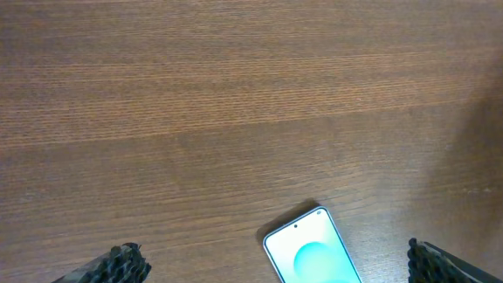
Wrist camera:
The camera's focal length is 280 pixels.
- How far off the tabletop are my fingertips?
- The drop is 17.5 cm.
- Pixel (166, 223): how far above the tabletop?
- Its height is 0.0 cm.
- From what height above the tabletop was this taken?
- It's 26.8 cm up.
